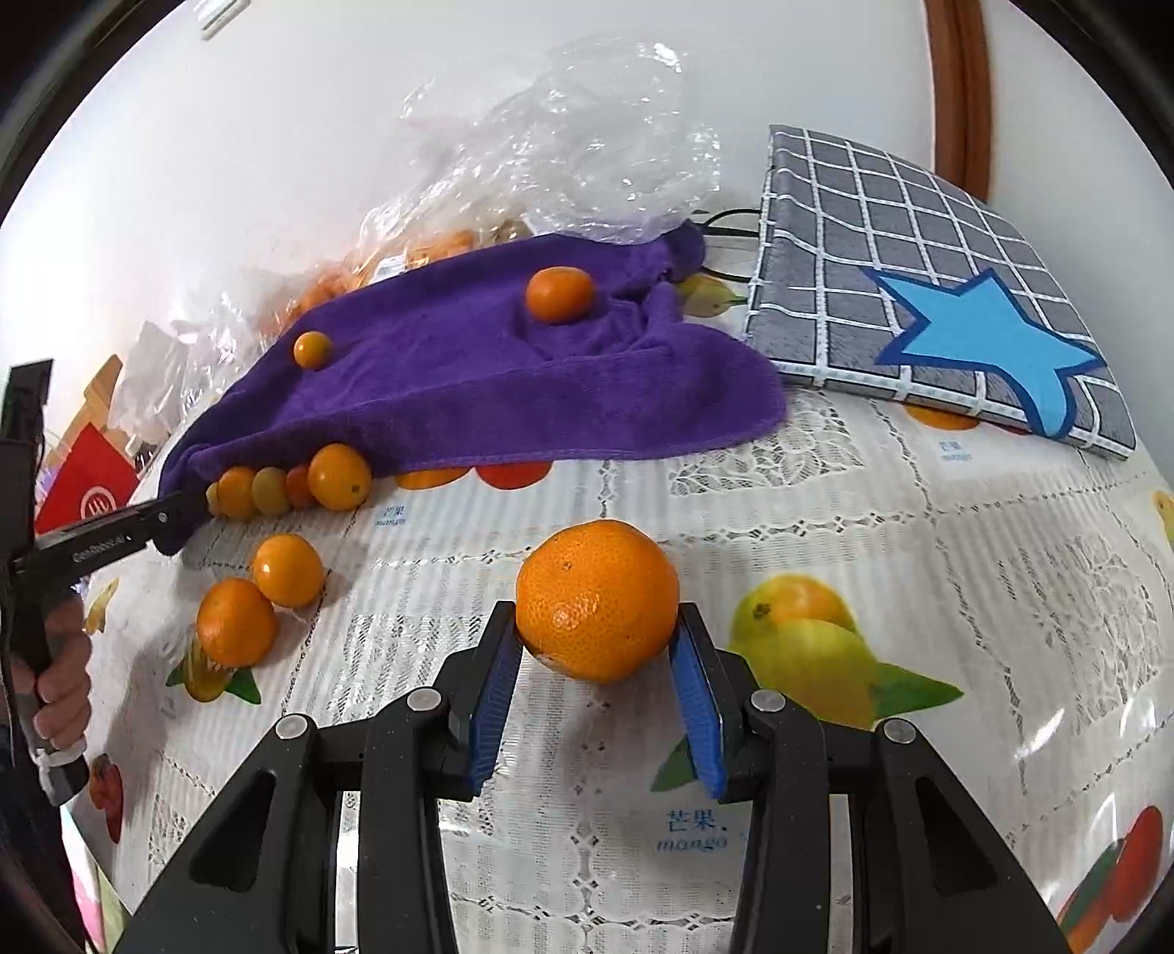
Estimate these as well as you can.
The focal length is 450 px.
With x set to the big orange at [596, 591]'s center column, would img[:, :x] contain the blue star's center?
No
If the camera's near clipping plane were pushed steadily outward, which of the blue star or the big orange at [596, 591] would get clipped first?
The big orange
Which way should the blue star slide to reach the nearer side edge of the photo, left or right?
Right
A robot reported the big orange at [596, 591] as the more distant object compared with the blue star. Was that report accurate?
No
